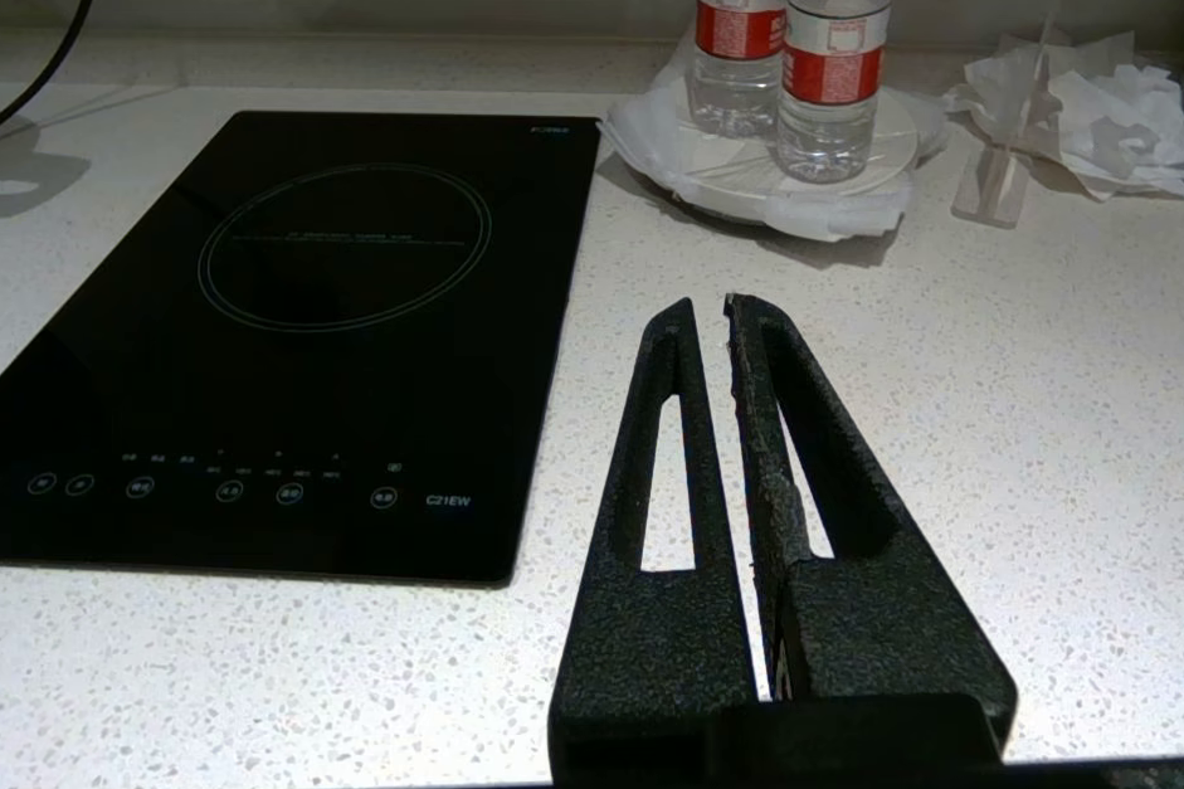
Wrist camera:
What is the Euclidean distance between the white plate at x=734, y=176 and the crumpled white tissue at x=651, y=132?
7.1 cm

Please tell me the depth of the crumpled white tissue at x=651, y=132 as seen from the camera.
57.8 cm

